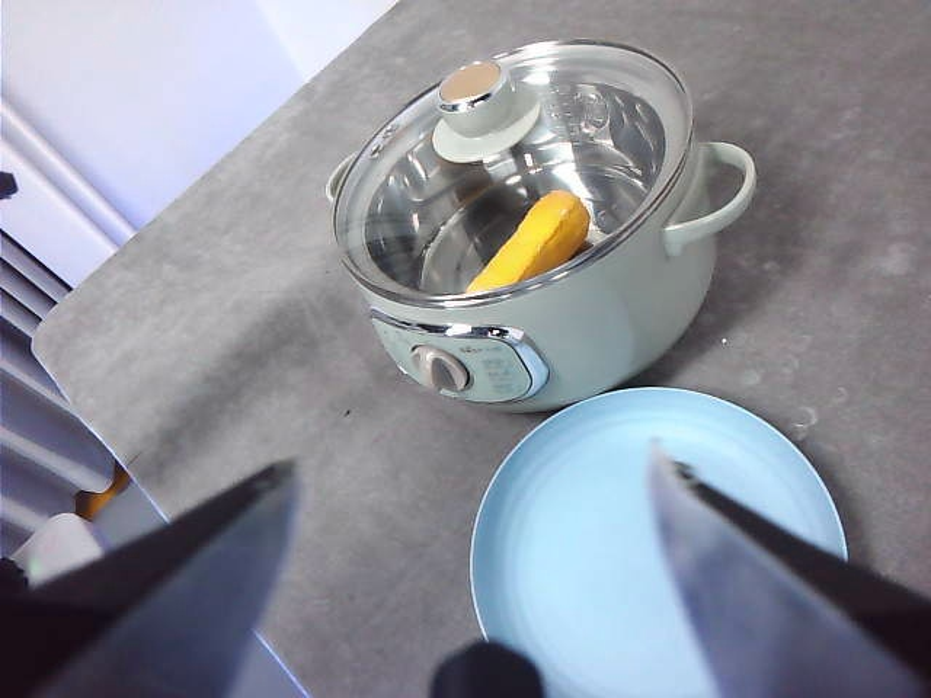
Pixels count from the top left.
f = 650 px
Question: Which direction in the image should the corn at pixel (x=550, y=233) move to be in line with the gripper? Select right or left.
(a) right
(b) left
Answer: b

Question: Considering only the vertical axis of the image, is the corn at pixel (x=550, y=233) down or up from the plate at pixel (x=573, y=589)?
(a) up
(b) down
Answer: a

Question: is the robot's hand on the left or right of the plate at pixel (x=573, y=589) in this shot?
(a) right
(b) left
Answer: b

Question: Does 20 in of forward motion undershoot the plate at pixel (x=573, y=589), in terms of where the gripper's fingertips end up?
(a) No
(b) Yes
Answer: a

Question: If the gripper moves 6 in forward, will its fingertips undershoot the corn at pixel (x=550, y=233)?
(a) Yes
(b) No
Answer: a

